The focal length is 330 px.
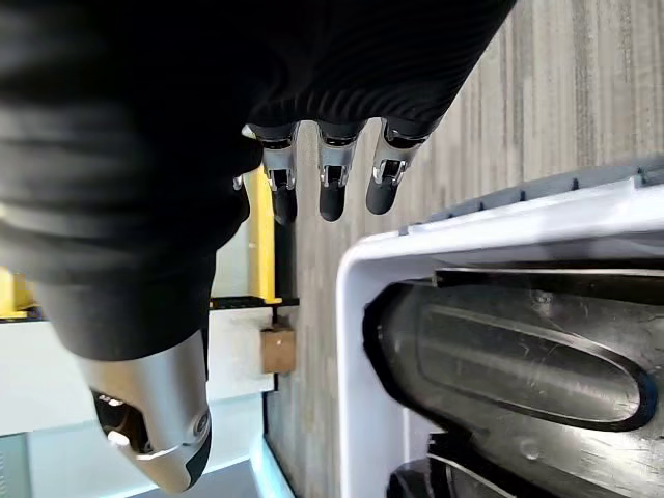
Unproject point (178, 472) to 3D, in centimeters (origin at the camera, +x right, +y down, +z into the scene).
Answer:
(-3.8, 5.7, 9.0)

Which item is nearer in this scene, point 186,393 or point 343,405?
point 186,393

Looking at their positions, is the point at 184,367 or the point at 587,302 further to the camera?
the point at 587,302

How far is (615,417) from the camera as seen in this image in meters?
0.215

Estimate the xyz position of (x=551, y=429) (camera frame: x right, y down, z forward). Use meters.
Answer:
(0.178, 0.124, 0.248)

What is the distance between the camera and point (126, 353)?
66mm

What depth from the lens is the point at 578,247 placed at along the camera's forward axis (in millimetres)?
199

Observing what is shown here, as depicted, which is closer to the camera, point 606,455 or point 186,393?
point 186,393

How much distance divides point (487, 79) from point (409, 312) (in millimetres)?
773

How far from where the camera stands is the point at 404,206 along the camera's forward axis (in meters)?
1.066

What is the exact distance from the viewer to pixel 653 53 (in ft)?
1.838

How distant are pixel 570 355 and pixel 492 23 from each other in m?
0.253

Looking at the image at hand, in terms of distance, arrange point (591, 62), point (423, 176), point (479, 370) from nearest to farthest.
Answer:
point (479, 370) < point (591, 62) < point (423, 176)

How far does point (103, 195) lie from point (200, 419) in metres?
0.066

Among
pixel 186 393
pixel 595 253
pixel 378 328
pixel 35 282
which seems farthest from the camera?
pixel 378 328

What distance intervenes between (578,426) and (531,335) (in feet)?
0.221

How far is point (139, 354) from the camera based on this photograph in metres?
0.067

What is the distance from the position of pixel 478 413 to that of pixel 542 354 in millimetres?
84

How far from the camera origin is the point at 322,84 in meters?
0.072

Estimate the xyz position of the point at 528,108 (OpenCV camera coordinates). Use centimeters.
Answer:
(48.6, -35.9, 75.0)

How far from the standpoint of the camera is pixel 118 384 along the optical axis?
0.228 feet

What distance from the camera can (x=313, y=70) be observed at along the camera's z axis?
6.5 centimetres

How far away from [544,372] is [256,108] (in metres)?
0.287
